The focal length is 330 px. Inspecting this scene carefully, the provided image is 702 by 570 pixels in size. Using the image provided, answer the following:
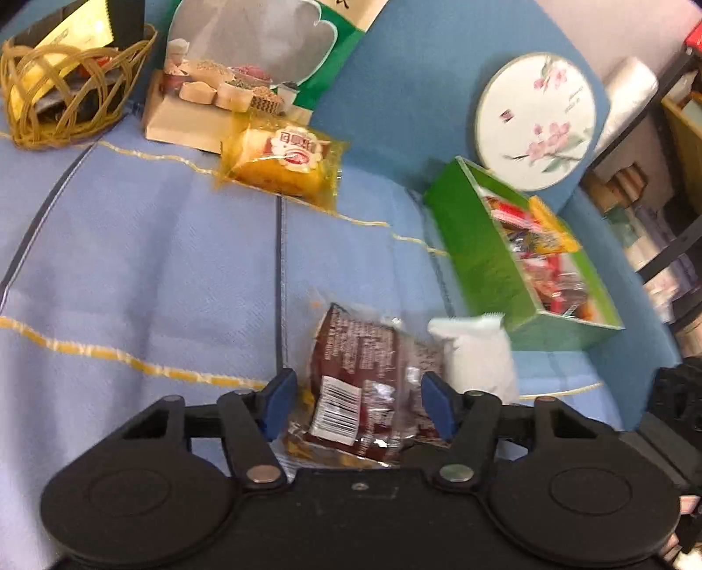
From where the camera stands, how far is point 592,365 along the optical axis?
0.389 metres

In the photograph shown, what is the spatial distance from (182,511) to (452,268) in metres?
0.308

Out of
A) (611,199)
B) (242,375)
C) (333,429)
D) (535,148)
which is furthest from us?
(611,199)

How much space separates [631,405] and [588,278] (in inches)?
8.14

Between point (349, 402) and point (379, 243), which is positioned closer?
point (349, 402)

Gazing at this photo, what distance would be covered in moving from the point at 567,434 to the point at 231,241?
7.71 inches

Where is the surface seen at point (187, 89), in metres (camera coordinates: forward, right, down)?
(0.175, -0.126, -0.153)

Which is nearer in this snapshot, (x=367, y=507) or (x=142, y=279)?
(x=367, y=507)

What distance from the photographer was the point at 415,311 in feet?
0.819

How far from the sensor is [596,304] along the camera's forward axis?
0.399m

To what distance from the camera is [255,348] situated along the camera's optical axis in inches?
6.35

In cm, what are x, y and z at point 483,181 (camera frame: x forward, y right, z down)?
(37.1, 15.4, -14.9)

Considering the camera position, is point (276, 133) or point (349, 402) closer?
point (349, 402)

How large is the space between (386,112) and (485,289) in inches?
8.17

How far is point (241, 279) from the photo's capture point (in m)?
0.180

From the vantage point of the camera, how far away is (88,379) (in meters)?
0.101

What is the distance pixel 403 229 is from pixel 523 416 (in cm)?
24.5

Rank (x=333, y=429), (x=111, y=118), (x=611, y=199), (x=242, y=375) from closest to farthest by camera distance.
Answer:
1. (x=333, y=429)
2. (x=242, y=375)
3. (x=111, y=118)
4. (x=611, y=199)

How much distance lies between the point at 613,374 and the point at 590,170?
0.434 meters

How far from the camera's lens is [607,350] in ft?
1.226

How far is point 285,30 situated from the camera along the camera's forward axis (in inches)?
6.94

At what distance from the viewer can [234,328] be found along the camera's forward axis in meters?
0.161

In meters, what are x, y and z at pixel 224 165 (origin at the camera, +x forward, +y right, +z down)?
(0.208, -0.099, -0.098)
